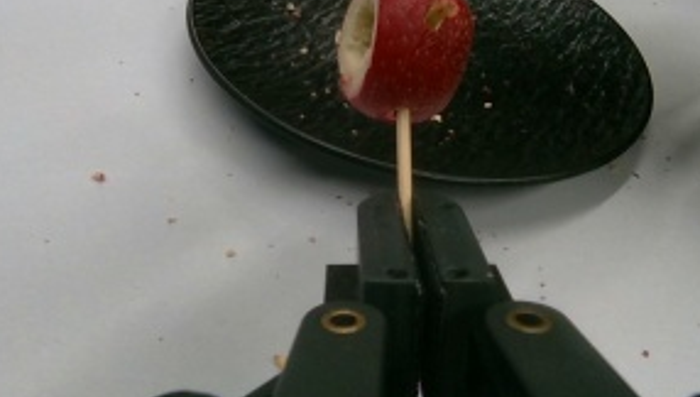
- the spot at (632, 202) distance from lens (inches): 8.4
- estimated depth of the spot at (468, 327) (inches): 2.9
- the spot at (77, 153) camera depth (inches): 7.5
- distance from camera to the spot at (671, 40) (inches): 12.4
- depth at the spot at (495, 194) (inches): 8.1
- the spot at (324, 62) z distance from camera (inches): 9.1
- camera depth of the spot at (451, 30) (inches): 3.4
